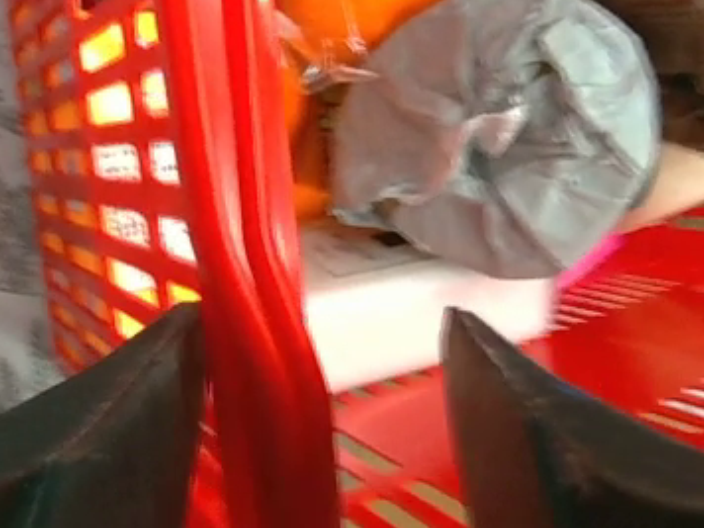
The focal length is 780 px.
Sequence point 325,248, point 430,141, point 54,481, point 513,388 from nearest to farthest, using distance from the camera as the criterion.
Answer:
point 54,481
point 513,388
point 430,141
point 325,248

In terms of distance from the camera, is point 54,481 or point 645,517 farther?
point 54,481

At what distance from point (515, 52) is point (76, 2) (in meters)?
0.141

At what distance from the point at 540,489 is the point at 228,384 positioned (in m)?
0.066

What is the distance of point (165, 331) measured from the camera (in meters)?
0.124

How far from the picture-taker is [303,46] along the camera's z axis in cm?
29.4

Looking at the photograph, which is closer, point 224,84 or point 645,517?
point 645,517

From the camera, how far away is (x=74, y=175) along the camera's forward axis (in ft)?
0.796

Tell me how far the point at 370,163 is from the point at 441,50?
0.048 metres

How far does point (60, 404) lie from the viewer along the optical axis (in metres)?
0.093

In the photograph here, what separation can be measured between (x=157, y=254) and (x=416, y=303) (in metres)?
0.158

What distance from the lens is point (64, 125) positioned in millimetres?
242

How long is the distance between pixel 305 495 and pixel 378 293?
7.26 inches

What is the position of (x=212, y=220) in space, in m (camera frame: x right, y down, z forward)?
(-0.021, -0.007, 0.114)

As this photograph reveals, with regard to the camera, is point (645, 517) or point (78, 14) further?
point (78, 14)

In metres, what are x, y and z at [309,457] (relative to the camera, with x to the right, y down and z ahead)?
(-0.007, 0.030, 0.122)

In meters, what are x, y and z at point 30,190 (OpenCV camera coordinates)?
(-0.136, -0.031, 0.323)

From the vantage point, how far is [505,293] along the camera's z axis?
344mm

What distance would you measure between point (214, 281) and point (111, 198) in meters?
0.101

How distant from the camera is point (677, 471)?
0.074 m

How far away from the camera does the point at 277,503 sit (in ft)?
0.399

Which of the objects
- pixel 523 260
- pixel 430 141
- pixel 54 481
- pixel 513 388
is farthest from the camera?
pixel 523 260

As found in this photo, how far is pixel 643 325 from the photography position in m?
0.390
